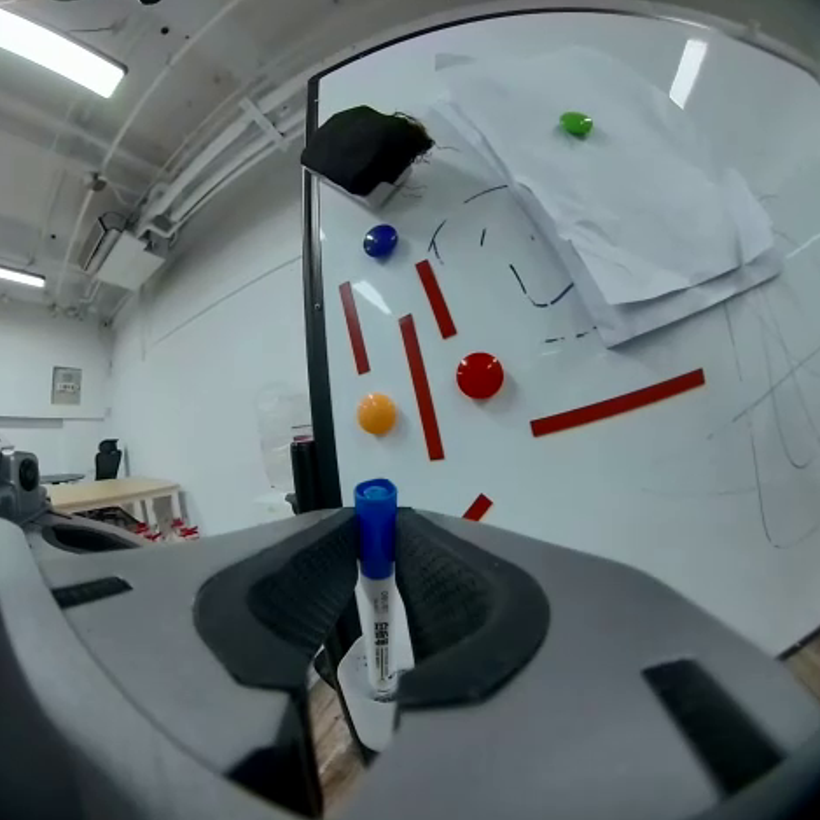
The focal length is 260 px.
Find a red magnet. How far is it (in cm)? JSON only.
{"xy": [481, 376], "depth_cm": 15.9}
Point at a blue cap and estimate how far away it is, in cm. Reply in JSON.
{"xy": [376, 497], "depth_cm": 10.1}
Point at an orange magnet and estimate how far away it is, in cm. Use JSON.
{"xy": [376, 413], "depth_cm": 18.4}
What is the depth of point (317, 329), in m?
0.223
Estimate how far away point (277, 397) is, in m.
1.150
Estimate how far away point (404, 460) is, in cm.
18.3
